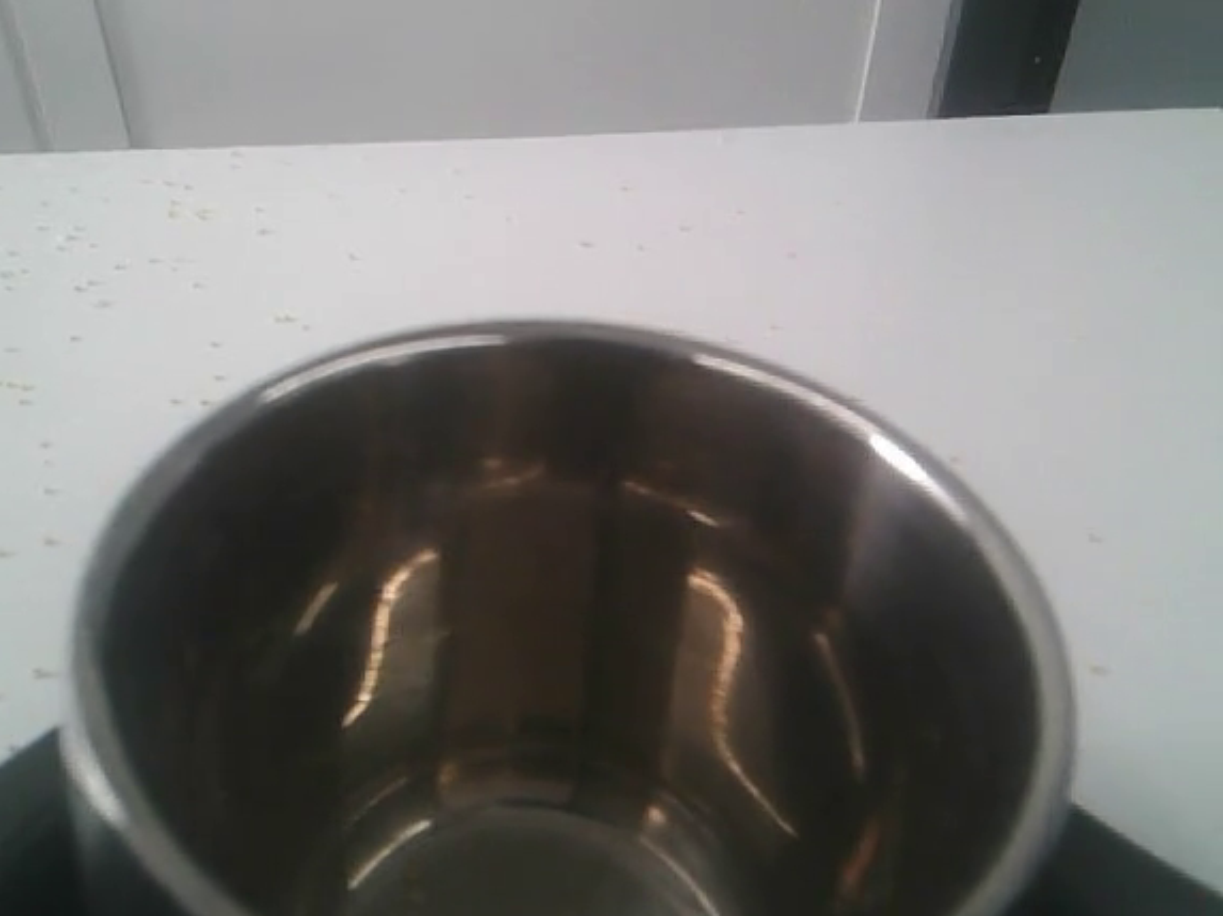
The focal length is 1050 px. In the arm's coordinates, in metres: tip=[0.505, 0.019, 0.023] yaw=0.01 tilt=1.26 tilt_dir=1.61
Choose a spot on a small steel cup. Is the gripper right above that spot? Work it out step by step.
Small steel cup: at (560, 707)
Spot straight below the gripper: (549, 894)
Error right in the picture ~ 0.003 m
Error up in the picture ~ -0.008 m (measured in the arm's xy plane; from this camera angle, the point appears above the landing spot)
Picture right, in the arm's axes = (cos(yaw), sin(yaw)) = (cos(0.01), sin(0.01)) = (1.000, 0.010)
Picture up, in the arm's axes = (-sin(yaw), cos(yaw)) = (-0.010, 1.000)
Move = error right * picture right + error up * picture up = 0.003 * (1.000, 0.010) + (-0.008) * (-0.010, 1.000) = (0.003, -0.008) m
Goal = tip + move = (0.505, 0.019) + (0.003, -0.008) = (0.508, 0.011) m
Distance to move = sqrt(0.003**2 + (-0.008)**2) = 0.009 m
Lined up (within 0.02 m)? 0.009 < 0.02, so yes
